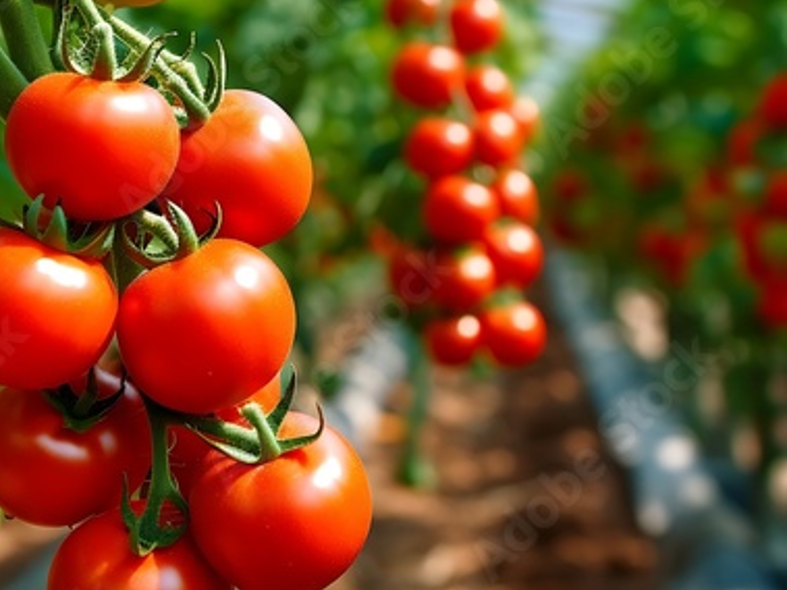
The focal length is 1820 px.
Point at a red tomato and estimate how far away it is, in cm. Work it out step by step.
Location: (283, 516)
Edges: (204, 553), (364, 476)
Span in the image = √((364 − 204)² + (553 − 476)²) = 178 px
Physical span ≈ 4.6 cm
Distance = focal length × physical span ÷ span in the image = 1820 × 4.6 ÷ 178 = 47.0 cm
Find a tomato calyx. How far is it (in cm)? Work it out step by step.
Location: (256, 431)
Edges: (202, 439), (324, 418)
Span in the image = √((324 − 202)² + (439 − 418)²) = 124 px
Physical span ≈ 3.3 cm
Distance = focal length × physical span ÷ span in the image = 1820 × 3.3 ÷ 124 = 48.4 cm
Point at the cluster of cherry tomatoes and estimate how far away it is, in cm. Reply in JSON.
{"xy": [150, 372], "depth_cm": 46.6}
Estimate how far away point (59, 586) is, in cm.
48.2
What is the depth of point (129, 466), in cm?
49.8
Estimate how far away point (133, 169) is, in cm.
46.1
